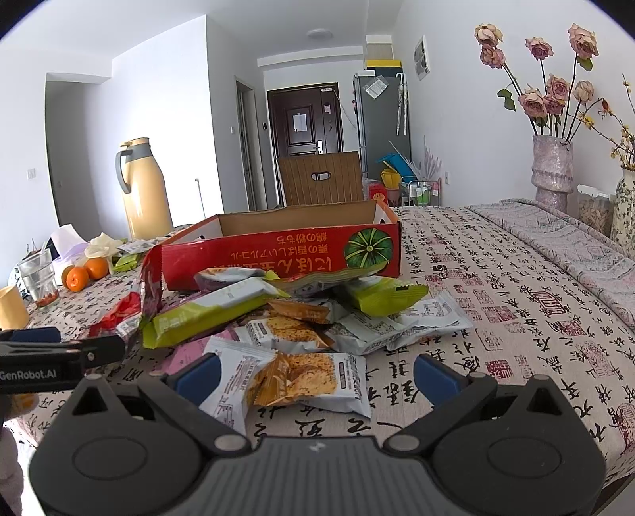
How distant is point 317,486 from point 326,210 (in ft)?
1.765

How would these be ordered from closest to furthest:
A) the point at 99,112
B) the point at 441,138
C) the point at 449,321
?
the point at 449,321 → the point at 441,138 → the point at 99,112

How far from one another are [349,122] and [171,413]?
506.7 centimetres

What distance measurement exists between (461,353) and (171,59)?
11.621 feet

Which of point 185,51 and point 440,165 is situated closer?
point 440,165

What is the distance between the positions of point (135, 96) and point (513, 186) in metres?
3.585

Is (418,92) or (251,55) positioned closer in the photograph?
(418,92)

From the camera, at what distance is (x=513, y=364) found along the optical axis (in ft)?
0.672

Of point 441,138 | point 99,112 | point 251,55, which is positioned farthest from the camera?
point 251,55

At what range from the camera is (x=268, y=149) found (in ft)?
14.362

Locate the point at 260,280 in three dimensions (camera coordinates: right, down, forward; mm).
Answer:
(-61, -7, 307)

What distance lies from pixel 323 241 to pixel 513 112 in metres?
1.119

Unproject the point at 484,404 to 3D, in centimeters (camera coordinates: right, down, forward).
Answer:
(4.8, 3.4, 7.0)

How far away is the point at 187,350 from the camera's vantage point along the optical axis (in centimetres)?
23.9

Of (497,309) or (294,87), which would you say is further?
(294,87)

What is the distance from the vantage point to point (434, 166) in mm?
2101

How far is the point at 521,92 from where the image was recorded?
20.15 inches

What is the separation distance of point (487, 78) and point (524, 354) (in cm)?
139.9

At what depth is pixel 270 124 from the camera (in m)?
4.413

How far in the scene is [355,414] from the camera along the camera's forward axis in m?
0.189

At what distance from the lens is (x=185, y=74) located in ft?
7.294

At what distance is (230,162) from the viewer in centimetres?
301.0

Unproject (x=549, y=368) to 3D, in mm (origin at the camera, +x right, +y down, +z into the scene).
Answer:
(198, 70, 190)
